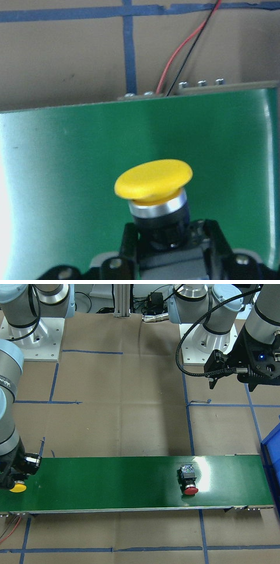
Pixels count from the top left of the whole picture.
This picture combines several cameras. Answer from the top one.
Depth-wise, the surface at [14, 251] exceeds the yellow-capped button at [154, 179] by 6.5 cm.
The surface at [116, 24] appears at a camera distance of 25.7 cm.
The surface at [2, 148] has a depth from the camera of 19.7 cm.
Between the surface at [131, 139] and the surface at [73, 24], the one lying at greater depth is the surface at [73, 24].
